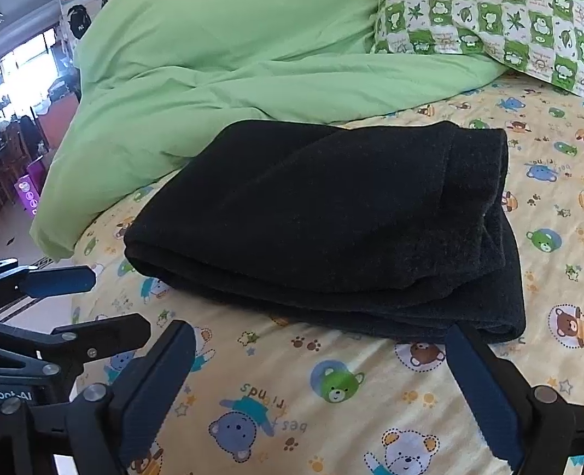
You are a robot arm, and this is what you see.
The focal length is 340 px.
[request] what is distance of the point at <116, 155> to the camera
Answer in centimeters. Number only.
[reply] 34.6
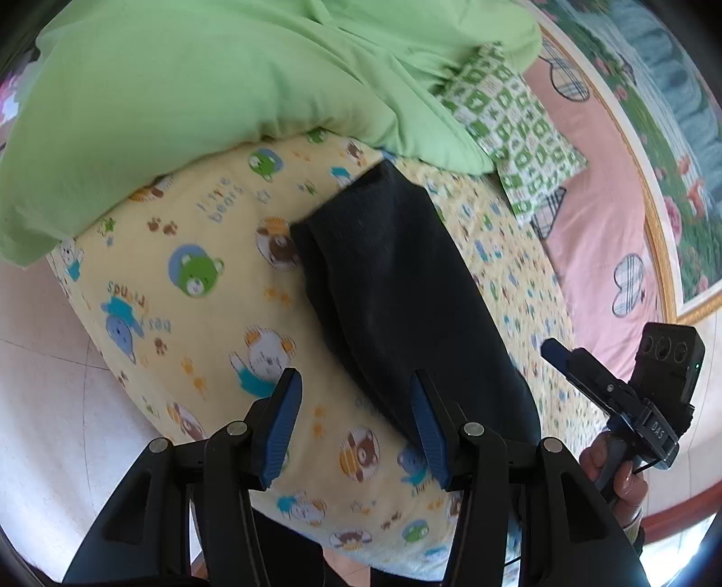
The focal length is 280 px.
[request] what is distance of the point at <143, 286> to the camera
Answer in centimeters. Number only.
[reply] 10.3
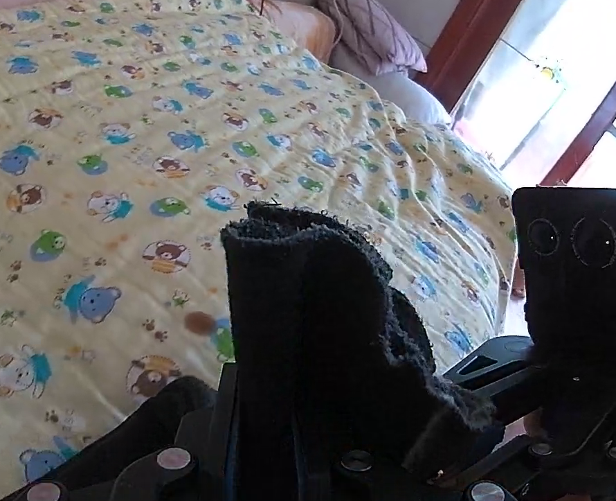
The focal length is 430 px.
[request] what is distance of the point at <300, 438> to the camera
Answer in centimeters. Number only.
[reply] 8.3
